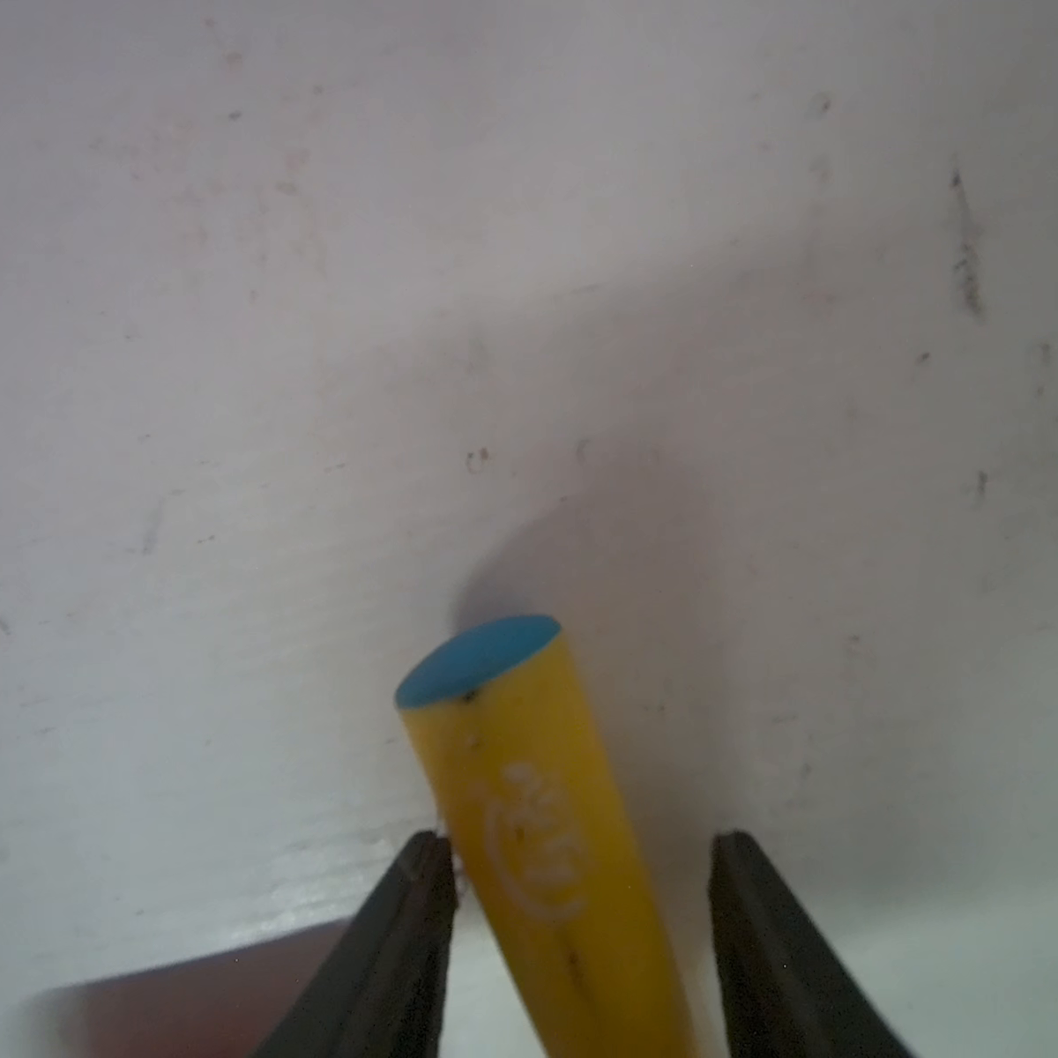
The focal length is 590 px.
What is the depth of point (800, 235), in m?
0.09
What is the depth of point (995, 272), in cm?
9.4
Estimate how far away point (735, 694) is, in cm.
10.1
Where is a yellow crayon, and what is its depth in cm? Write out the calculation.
Location: (495, 714)
Edges: (471, 880), (629, 825)
Size in pixels = sqrt((629 - 471)**2 + (880 - 825)**2) = 167 px
True size ~ 2.3 cm
Distance from the camera = focal length * true size / size in pixels = 590 * 2.3 / 167 = 8.1 cm
